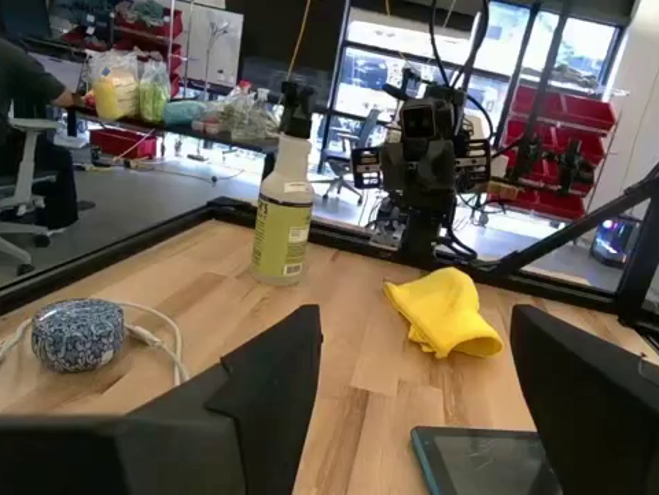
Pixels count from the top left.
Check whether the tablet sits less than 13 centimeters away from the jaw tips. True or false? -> False.
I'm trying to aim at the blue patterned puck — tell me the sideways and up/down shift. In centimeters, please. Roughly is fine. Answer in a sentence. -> The move is 25 centimeters to the left and 12 centimeters down.
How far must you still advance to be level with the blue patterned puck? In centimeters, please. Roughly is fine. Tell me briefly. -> Close to 21 centimeters.
